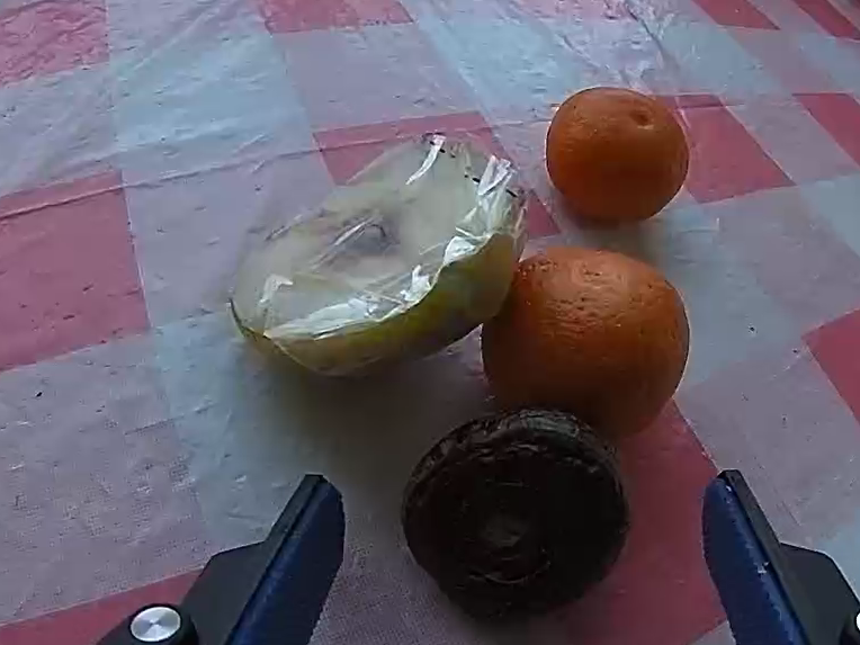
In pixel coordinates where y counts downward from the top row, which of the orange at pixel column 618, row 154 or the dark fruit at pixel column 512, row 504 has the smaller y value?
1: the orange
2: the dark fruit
1
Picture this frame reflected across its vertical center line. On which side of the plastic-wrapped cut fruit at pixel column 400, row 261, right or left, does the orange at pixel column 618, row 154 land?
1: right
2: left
2
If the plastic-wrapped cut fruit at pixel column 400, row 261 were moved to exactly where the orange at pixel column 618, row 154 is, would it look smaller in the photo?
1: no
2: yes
2
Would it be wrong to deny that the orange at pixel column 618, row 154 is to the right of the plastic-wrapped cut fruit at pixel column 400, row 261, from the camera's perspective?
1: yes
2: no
1
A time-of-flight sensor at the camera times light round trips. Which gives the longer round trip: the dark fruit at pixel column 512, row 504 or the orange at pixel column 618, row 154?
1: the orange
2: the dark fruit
1
